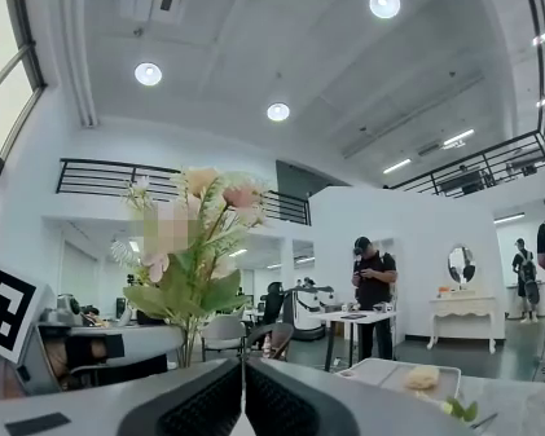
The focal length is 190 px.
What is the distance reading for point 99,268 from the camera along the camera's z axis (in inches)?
214.11

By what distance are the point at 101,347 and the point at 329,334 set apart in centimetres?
198.0

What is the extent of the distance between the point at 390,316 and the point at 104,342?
1939 millimetres

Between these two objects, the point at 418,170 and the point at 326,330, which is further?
the point at 418,170

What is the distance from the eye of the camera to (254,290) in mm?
6434

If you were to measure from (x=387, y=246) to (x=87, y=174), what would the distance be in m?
5.95

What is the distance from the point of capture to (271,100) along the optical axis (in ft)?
15.97

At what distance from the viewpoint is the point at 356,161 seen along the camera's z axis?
7.25 m

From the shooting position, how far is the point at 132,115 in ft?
12.31

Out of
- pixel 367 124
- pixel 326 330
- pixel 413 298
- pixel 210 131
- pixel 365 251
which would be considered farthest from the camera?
pixel 367 124

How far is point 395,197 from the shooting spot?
3.48 meters

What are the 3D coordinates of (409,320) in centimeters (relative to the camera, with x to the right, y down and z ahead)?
(235.4, 157.6, 266.9)

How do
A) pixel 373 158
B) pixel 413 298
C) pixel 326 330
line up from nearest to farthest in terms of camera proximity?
pixel 413 298 < pixel 326 330 < pixel 373 158

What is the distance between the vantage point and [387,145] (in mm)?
6384

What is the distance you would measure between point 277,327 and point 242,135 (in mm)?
4773

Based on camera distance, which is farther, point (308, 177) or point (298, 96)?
point (308, 177)

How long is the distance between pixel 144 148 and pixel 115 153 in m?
0.63

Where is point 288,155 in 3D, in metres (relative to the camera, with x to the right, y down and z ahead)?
(0.460, -1.800, 5.716)

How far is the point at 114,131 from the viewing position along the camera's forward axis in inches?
139.68

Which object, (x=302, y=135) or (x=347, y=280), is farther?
(x=302, y=135)

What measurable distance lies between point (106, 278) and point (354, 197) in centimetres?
845.3

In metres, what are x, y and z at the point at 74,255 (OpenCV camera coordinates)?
(-5.818, 0.822, 4.018)

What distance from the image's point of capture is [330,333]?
1.65m
